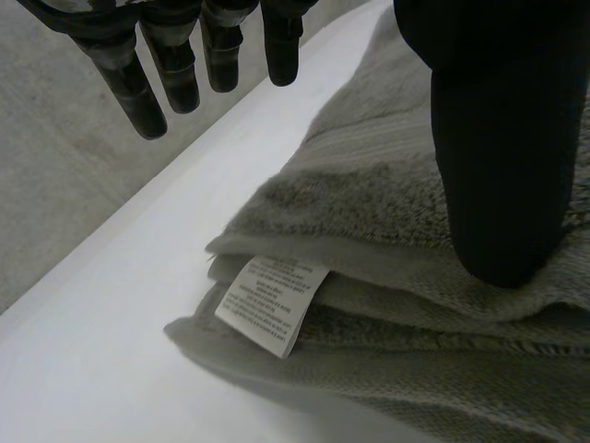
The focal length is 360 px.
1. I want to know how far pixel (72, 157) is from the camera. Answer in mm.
578 millimetres.
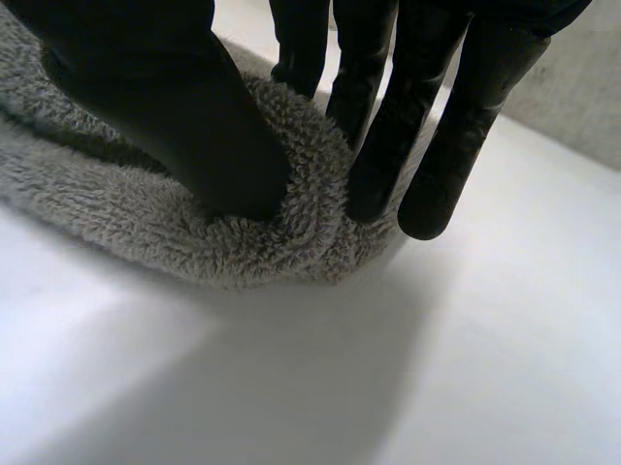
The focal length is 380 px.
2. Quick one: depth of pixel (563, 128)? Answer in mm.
570 millimetres.
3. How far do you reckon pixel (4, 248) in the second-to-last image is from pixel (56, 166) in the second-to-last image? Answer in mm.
143 millimetres.
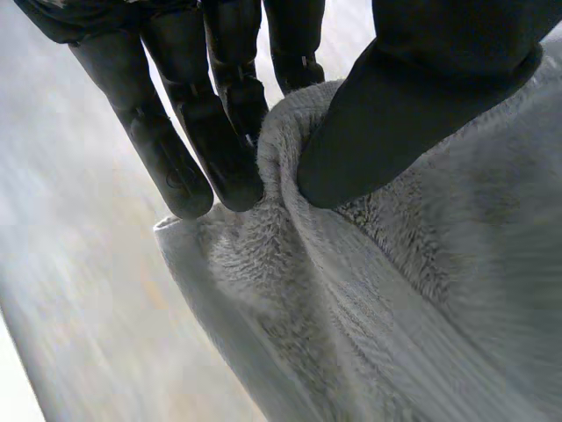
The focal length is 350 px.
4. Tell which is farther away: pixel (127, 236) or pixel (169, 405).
Pixel (127, 236).
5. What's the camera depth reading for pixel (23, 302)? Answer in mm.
578 millimetres.
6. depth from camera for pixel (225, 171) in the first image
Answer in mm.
527 millimetres.
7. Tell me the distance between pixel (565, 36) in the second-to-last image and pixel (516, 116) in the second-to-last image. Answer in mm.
119 millimetres.
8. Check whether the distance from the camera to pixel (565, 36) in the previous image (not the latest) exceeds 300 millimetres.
Yep.
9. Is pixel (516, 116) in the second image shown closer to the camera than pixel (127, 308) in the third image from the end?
Nope.
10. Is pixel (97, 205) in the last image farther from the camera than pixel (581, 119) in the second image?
Yep.
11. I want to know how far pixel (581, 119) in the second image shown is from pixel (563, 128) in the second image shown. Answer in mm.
25 millimetres.
